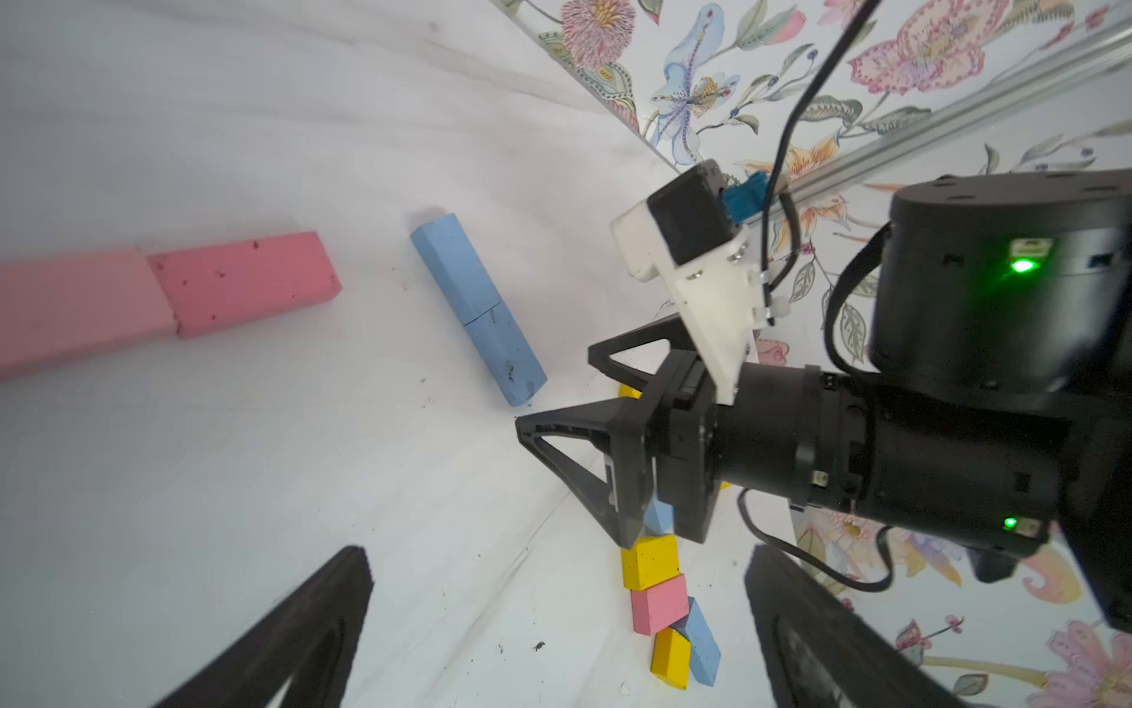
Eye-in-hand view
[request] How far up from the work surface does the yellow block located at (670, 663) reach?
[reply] around 15 mm
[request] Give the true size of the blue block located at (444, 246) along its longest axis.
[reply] around 118 mm
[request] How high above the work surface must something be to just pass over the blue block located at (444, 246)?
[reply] around 15 mm
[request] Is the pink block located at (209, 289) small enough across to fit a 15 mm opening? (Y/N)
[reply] N
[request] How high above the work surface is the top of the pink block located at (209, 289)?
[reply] around 16 mm
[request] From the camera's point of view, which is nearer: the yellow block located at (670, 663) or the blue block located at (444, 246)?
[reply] the blue block
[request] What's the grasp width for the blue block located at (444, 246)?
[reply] around 30 mm
